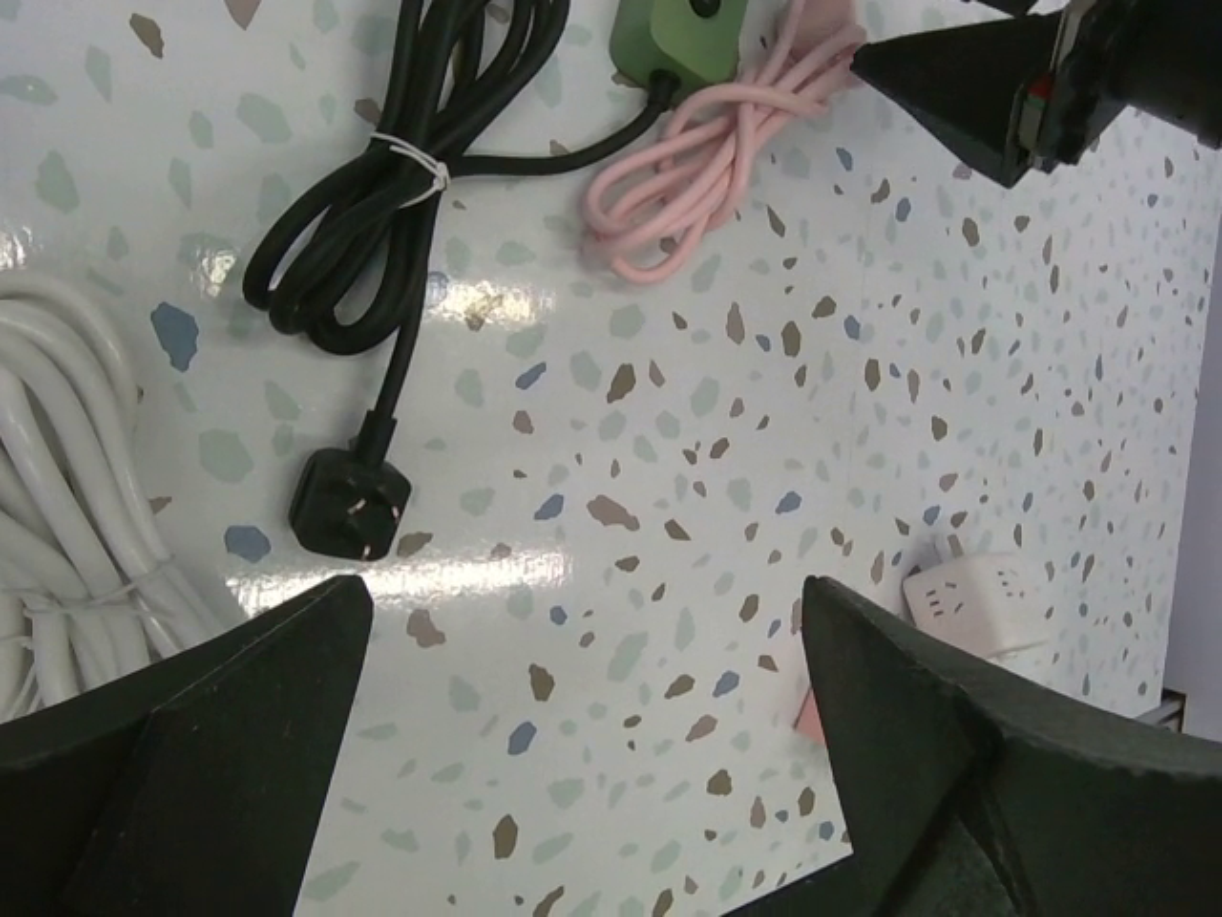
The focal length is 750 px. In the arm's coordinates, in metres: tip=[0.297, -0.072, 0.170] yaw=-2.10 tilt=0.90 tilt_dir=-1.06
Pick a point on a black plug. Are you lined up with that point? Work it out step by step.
Black plug: pixel (350, 501)
Spot straight below the gripper: (389, 500)
Offset right in the picture ≈ -0.014 m
Offset up in the picture ≈ 0.000 m
Picture right, in the arm's axes = (cos(yaw), sin(yaw)) = (cos(-2.10), sin(-2.10)) = (-0.505, -0.863)
Picture up, in the arm's axes = (-sin(yaw), cos(yaw)) = (0.863, -0.505)
Move = offset right * picture right + offset up * picture up = -0.014 * (-0.505, -0.863) + 0.000 * (0.863, -0.505) = (0.007, 0.012) m
Target = tip + move = (0.297, -0.072) + (0.007, 0.012) = (0.304, -0.060) m
Distance to move = sqrt(0.007^2 + 0.012^2) = 0.014 m
Lined up (within 0.02 m)? 0.014 < 0.02, so yes
